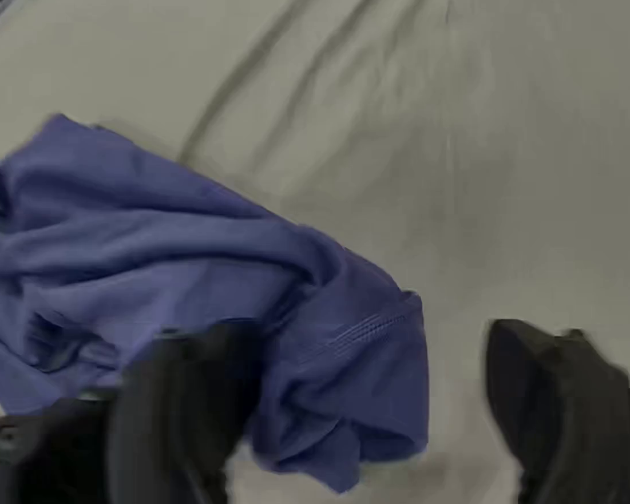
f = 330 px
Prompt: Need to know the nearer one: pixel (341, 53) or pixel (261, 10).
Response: pixel (341, 53)

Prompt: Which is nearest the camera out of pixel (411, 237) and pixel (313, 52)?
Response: pixel (411, 237)

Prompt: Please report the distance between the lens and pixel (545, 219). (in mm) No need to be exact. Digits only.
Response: 166

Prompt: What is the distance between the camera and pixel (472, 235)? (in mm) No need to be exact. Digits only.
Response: 173

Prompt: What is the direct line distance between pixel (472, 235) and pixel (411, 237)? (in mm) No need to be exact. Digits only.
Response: 37

